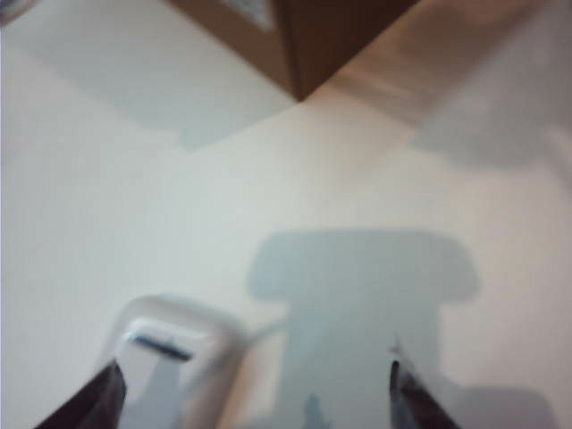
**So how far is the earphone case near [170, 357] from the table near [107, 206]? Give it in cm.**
8.4 cm

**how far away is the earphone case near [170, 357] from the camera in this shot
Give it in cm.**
13.5 cm

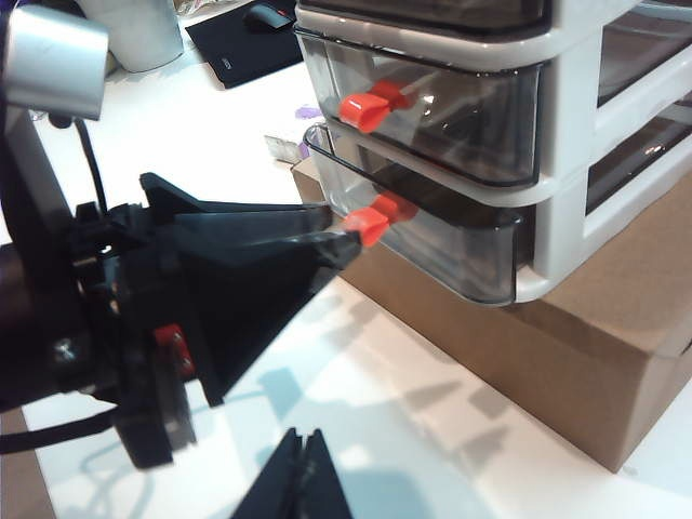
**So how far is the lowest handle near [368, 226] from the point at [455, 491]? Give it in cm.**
13.8 cm

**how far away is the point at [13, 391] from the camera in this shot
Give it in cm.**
16.2 cm

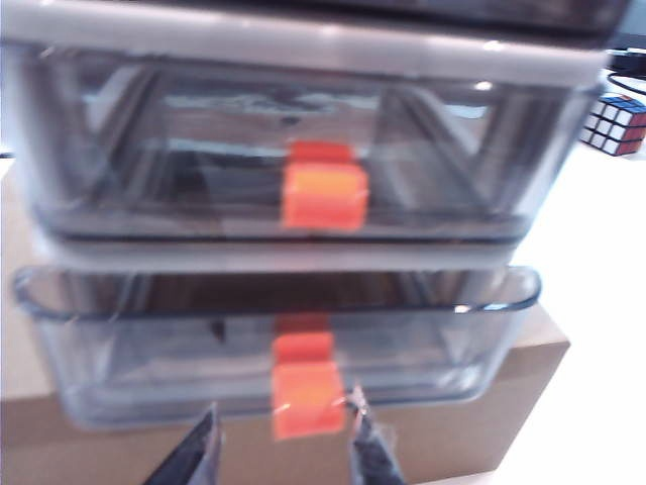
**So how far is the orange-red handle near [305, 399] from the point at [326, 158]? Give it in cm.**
5.8 cm

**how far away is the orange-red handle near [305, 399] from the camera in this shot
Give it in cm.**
11.2 cm

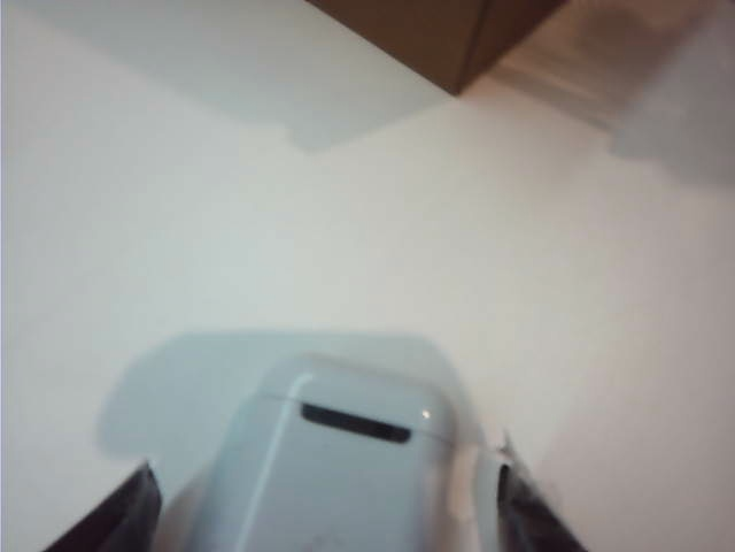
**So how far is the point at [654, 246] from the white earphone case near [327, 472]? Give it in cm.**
12.5 cm

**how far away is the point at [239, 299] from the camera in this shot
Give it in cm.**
14.2 cm

